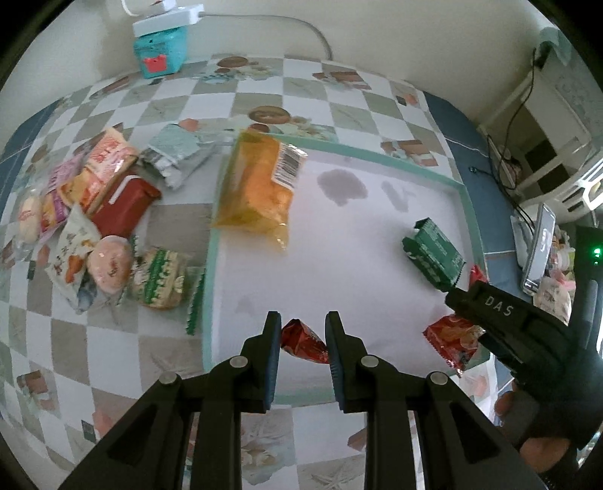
Tell me how far it is between the small red packet at (303, 341) and the spot at pixel (205, 241). I need it in inches. Just the number. Answer: 5.0
Find the distance between the small red packet at (303, 341) and the camera. I need it in inches. Just the number. Answer: 4.7
how far is it the spot at pixel (461, 120) to the spot at pixel (115, 190)
I need it in inches. Just the number. Answer: 25.9
Between the spot at pixel (461, 120) and the spot at pixel (115, 190), which is nearer the lens? Answer: spot at pixel (115, 190)
camera to the spot at pixel (205, 241) distance pls
I need it in inches. Just the number. Answer: 7.6
Tell me if the spot at pixel (322, 213) is nearer to the camera than 3.9 in. True or false? Answer: false
